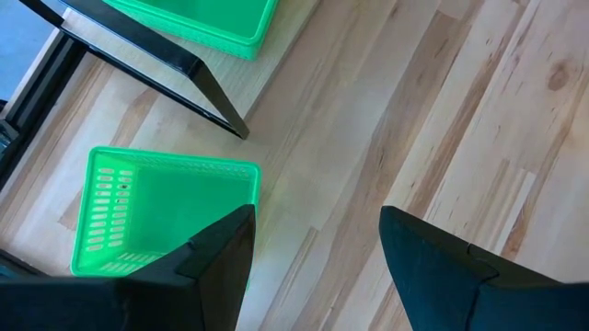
- How far should the hand move laterally to line up with the green basket seen at column 158, row 194?
- left 15.5 centimetres
- How far does the hand have to reach forward to get level with the green basket seen at column 158, row 194?
- about 18.6 centimetres
